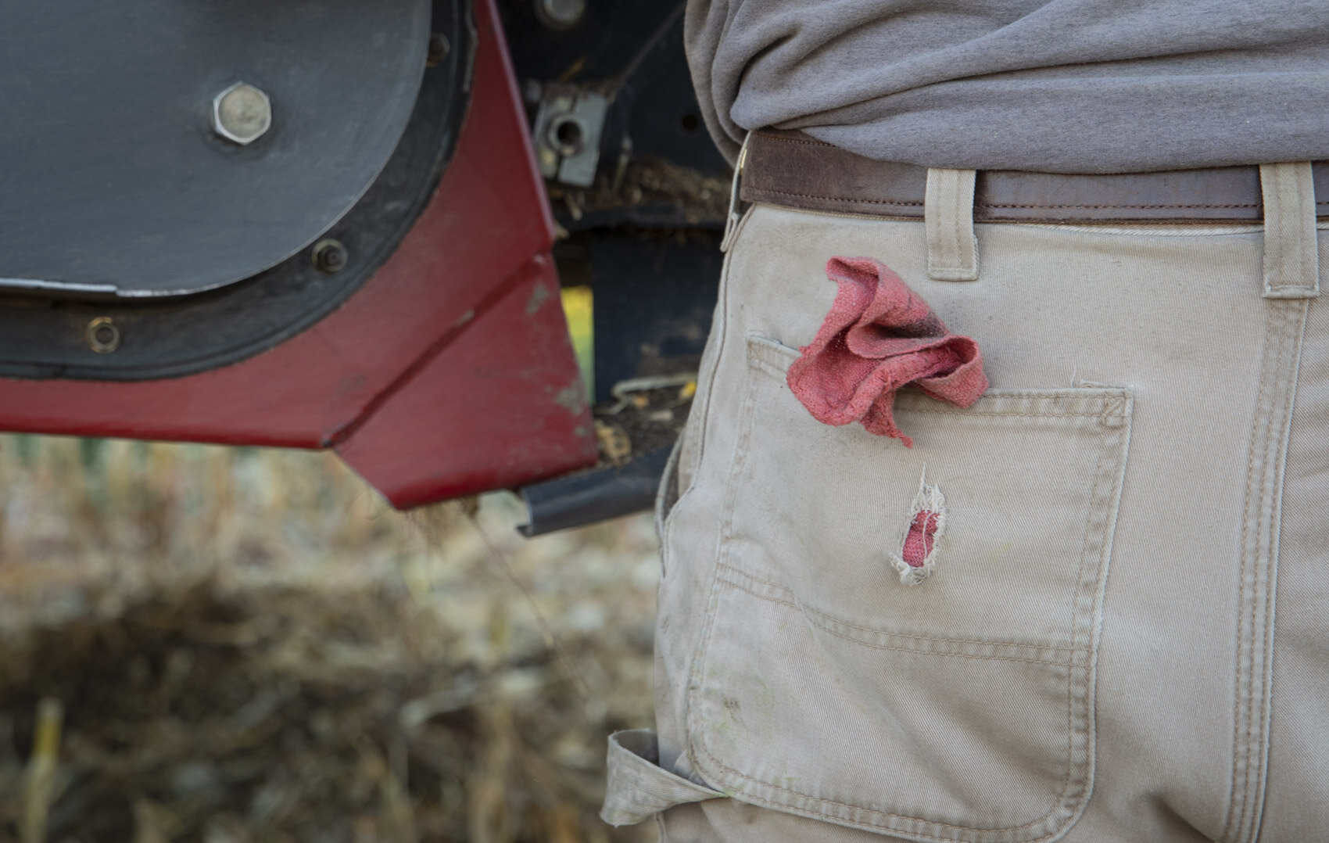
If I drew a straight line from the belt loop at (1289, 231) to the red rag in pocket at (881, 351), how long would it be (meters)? Approximately 0.192 m.
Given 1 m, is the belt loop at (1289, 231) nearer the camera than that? Yes.
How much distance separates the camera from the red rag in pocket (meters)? Approximately 0.807 m.
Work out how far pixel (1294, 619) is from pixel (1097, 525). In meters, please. Approximately 0.098 m.
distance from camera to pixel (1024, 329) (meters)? Approximately 0.837 m.
